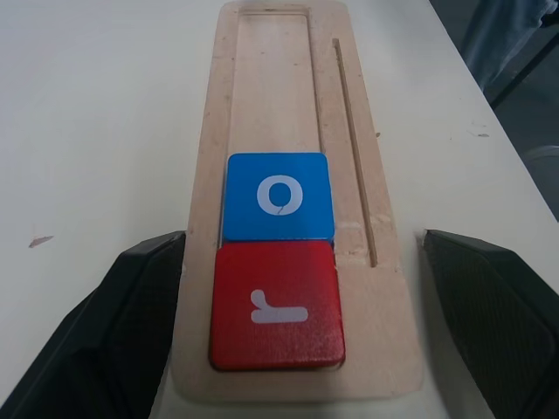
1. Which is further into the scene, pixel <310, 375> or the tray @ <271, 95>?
tray @ <271, 95>
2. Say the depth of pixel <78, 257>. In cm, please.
10.5
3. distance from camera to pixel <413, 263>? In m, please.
0.105
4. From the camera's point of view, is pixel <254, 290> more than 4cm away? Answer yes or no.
Yes.
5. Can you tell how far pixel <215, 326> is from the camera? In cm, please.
7.5
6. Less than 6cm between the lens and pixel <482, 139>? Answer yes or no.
No.
